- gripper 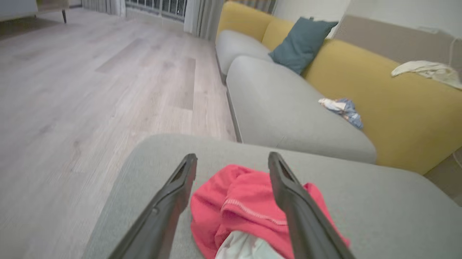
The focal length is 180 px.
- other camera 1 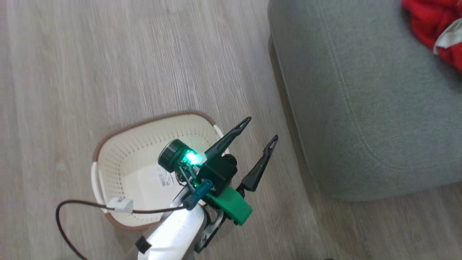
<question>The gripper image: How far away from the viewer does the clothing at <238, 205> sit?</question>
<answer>The clothing at <238, 205> sits about 8.6 inches away.</answer>
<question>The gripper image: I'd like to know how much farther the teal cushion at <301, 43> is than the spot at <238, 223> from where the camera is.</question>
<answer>Close to 46.5 inches.</answer>
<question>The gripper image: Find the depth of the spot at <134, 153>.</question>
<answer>That's 15.9 inches.</answer>
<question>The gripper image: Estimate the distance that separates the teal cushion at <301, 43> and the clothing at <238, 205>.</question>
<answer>approx 59.4 inches</answer>
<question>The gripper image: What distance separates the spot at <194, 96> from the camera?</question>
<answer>Roughly 55.9 inches from the viewpoint.</answer>
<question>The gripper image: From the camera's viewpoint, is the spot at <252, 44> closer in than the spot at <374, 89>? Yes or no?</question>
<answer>No</answer>
